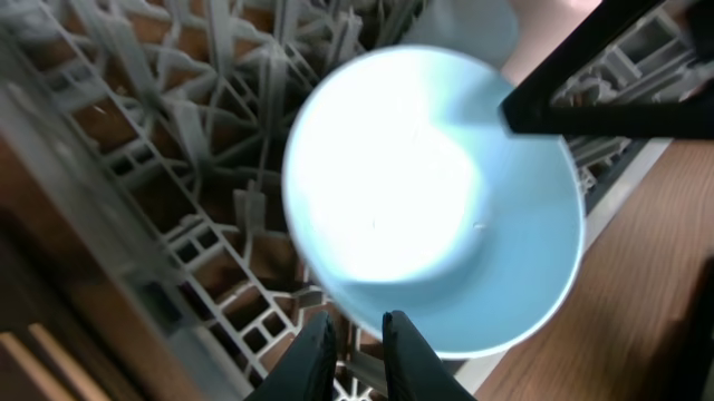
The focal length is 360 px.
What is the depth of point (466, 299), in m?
0.157
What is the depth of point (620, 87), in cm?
36.1
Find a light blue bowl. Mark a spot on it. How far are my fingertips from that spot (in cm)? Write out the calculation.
Where the fingertips would meet: at (356, 329), depth ≈ 9.5 cm
Light blue bowl: at (432, 201), depth ≈ 17.3 cm
Forward = object depth - fingertip depth = 17.3 - 9.5 = 7.8 cm
Right of the fingertips ≈ 3.5 cm
Down from the fingertips ≈ -3.4 cm
Total distance = √(forward² + right² + down²) = √(7.8² + 3.5² + (-3.4)²) = 9.2 cm
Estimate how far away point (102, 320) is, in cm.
20.5
